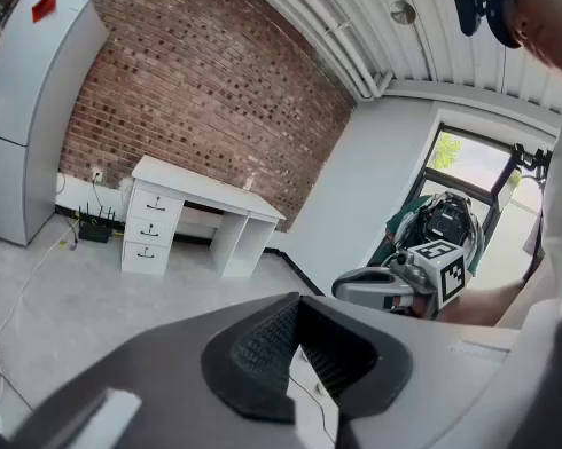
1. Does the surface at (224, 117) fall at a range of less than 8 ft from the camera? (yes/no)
yes
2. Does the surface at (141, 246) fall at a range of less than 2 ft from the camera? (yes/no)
no
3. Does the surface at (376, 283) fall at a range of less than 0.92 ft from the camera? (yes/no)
yes
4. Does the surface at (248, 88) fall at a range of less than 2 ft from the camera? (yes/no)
no
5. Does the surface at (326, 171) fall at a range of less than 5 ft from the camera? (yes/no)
no
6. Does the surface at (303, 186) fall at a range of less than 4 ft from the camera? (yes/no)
no
